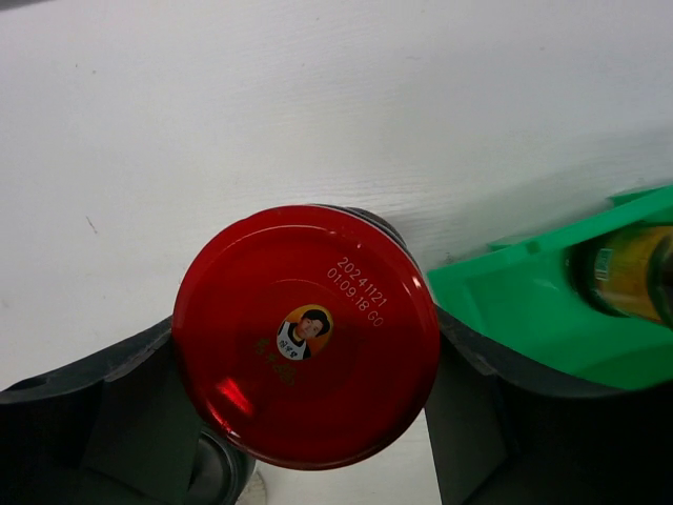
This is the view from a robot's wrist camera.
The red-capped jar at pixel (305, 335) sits 3.9 inches from the camera.
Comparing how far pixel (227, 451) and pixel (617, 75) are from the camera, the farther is pixel (617, 75).
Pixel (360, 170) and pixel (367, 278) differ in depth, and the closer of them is pixel (367, 278).
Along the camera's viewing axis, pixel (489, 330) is 11.8 inches out.
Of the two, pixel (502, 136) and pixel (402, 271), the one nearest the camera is pixel (402, 271).
